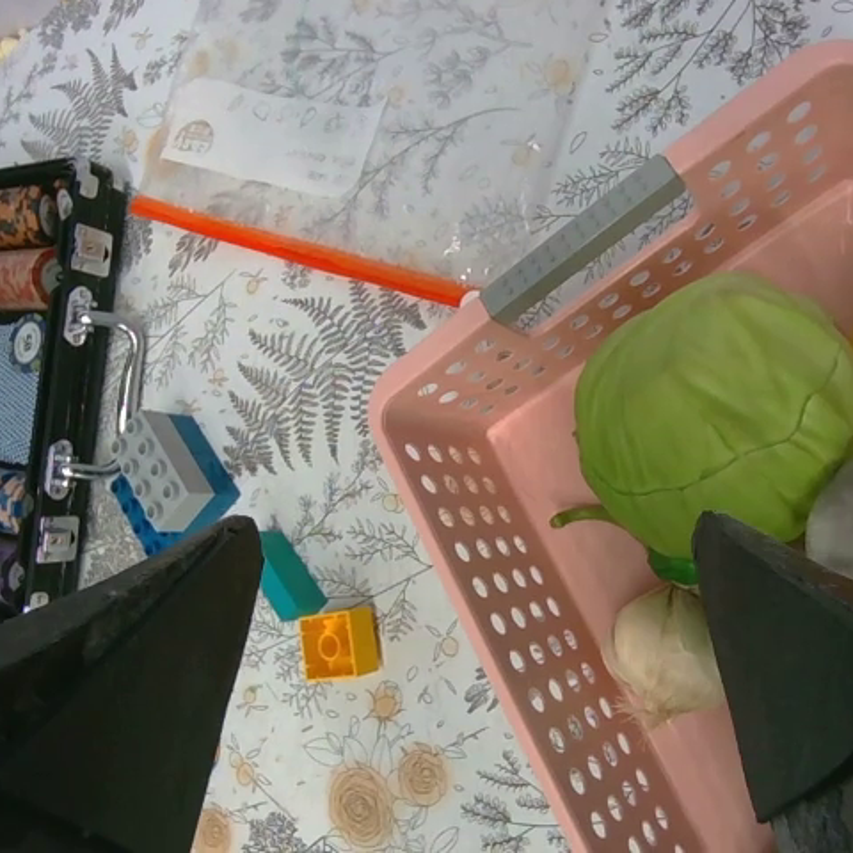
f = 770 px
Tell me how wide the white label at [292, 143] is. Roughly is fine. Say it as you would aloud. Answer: fifty millimetres
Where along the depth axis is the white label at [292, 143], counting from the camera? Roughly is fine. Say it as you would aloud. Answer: four hundred twenty-nine millimetres
